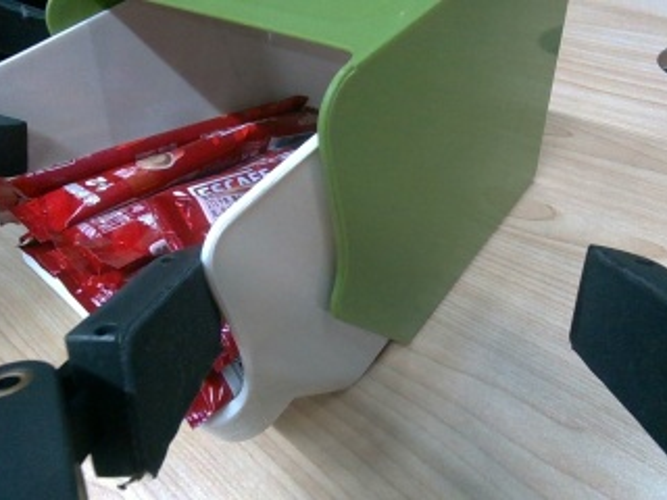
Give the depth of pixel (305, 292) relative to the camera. approx. 109 mm
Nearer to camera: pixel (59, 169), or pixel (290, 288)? pixel (290, 288)
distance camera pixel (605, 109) approx. 262 mm
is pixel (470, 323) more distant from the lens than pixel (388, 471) yes
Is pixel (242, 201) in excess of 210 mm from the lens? no
